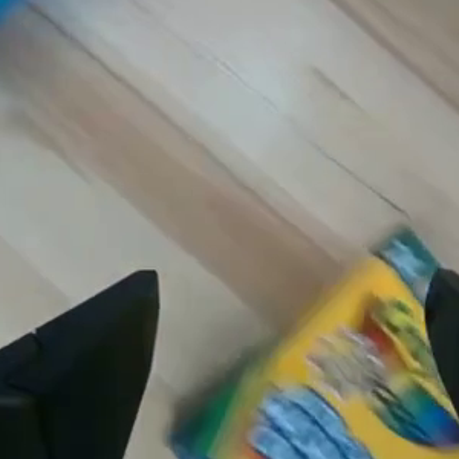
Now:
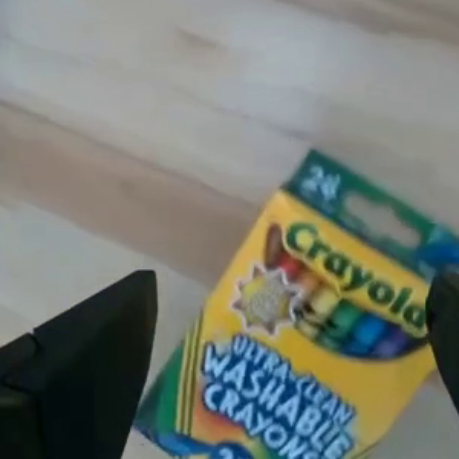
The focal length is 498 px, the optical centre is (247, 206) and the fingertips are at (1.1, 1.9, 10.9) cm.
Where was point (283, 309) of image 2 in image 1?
[357, 374]
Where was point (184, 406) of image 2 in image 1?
[228, 437]
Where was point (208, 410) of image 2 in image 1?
[251, 448]
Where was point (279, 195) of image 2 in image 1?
[379, 264]
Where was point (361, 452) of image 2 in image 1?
out of view
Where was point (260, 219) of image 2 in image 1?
[352, 281]
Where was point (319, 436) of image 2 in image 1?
out of view
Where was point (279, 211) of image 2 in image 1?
[381, 283]
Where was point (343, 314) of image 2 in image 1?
[413, 398]
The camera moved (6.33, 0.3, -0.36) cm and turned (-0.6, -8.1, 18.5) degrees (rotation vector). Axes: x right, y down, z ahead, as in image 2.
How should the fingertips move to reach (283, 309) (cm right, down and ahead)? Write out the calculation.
Same point in image 1: (357, 374)
Lens distortion: small
With the camera's turn undone = (357, 374) rotated by (0.6, 8.1, -18.5) degrees = (482, 319)
Shift in x = 482 - 283 = 199 px
Pixels from centre = 482 - 247 = 235 px
Depth = (focal length * move right - pixels from centre * move ahead) / shift = (498 * 6.33 - 235 * (-0.36)) / 199 = (3152.34 - (-84.6)) / 199 = 3236.94 / 199 = 16.3 cm
Right of the camera = (x - centre x) * depth / focal length = (283 - 247) * 16.3 / 498 = 1.2 cm
Down from the camera = (y - centre y) * depth / focal length = (309 - 206) * 16.3 / 498 = 3.4 cm
Offset = (right, down, depth) - fingertips = (1.2, 3.4, 16.3) - (1.1, 1.9, 10.9) = (0.1, 1.5, 5.4) cm
Is that point where the fingertips would close? no
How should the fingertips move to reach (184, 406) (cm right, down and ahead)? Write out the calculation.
Same point in image 1: (228, 437)
Lens distortion: small
With the camera's turn undone = (228, 437) rotated by (0.6, 8.1, -18.5) degrees = (372, 417)
Shift in x = 372 - 184 = 188 px
Pixels from centre = 372 - 247 = 125 px
Depth = (focal length * move right - pixels from centre * move ahead) / shift = (498 * 6.33 - 125 * (-0.36)) / 188 = (3152.34 - (-45)) / 188 = 3197.34 / 188 = 17.0 cm
Right of the camera = (x - centre x) * depth / focal length = (184 - 247) * 17.0 / 498 = -2.2 cm
Down from the camera = (y - centre y) * depth / focal length = (406 - 206) * 17.0 / 498 = 6.8 cm
Offset = (right, down, depth) - fingertips = (-2.2, 6.8, 17.0) - (1.1, 1.9, 10.9) = (-3.3, 4.9, 6.1) cm
Is that point where the fingertips would close? no
